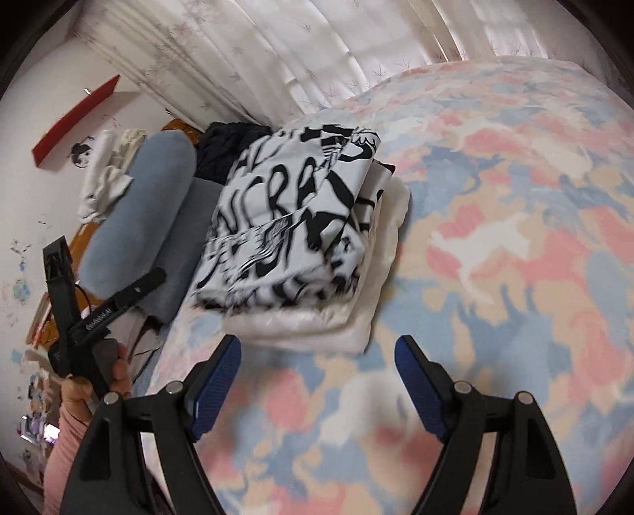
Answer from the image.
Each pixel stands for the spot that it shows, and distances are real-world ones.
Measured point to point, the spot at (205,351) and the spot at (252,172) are 38.6 cm apart.
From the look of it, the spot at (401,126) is 49.3 cm from the camera.
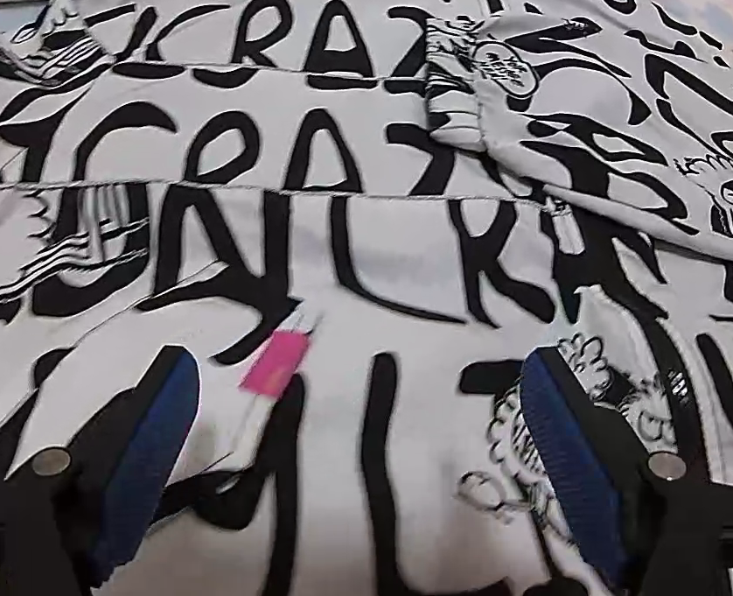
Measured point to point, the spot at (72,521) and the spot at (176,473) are 8.6 cm apart.
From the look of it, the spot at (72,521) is 6.6 cm from the camera.
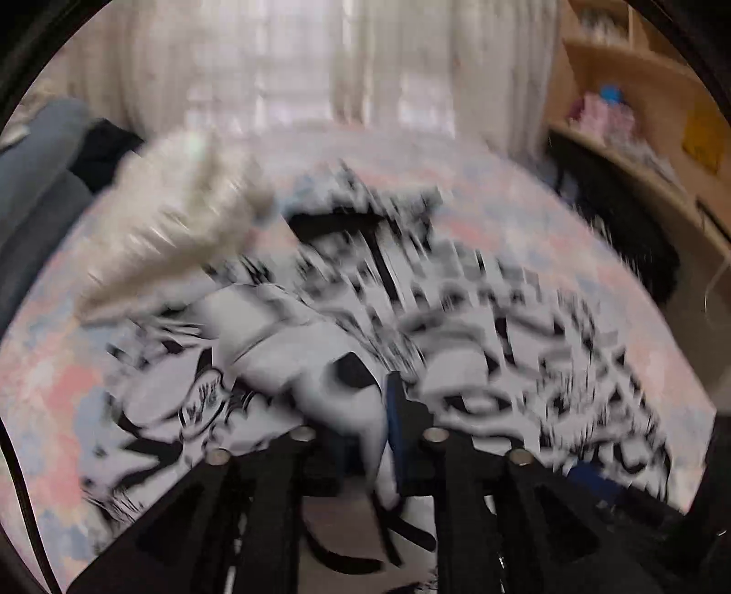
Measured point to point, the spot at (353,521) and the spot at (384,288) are 26.4 cm apart.
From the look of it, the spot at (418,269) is 37.8 cm from the camera.
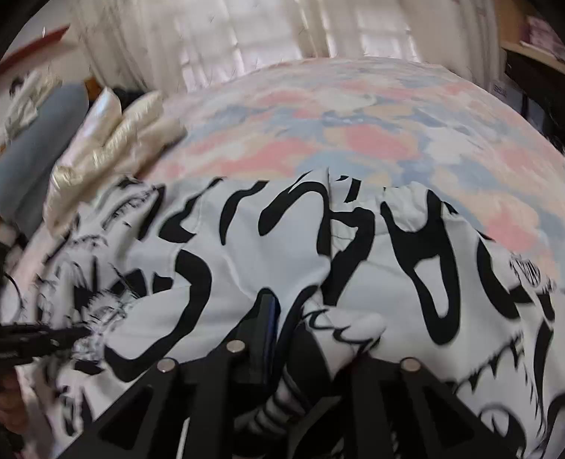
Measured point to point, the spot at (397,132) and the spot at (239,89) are 55.5 cm apart.
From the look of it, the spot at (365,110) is 32.5 cm from the camera.
